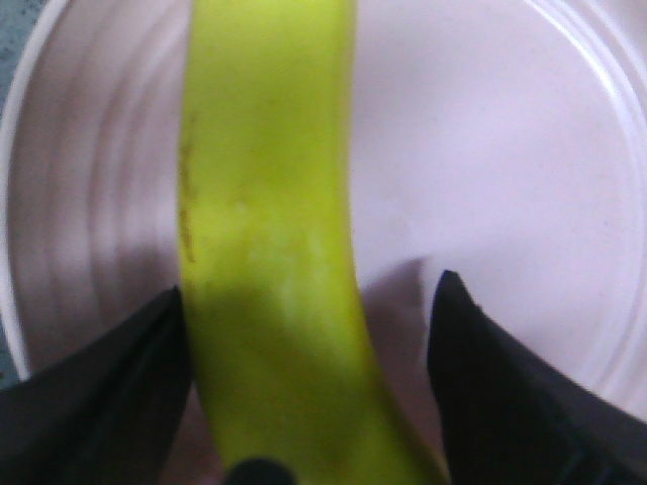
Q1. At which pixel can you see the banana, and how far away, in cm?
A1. (274,254), 9.6 centimetres

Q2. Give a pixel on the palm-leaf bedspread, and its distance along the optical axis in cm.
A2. no palm-leaf bedspread in view

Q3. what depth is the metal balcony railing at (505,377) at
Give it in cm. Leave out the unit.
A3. not visible

